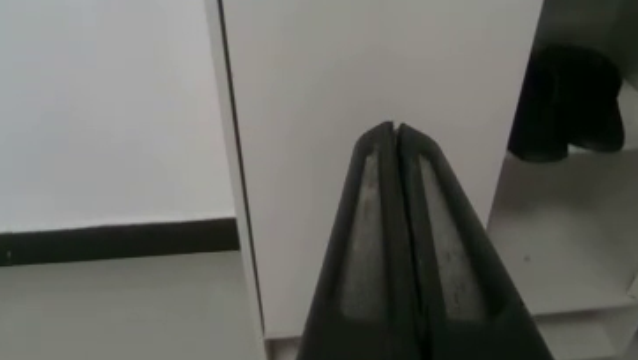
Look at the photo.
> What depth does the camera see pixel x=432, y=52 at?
441 mm
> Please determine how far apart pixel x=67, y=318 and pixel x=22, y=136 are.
276 mm
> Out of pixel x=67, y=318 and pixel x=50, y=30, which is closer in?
pixel x=50, y=30
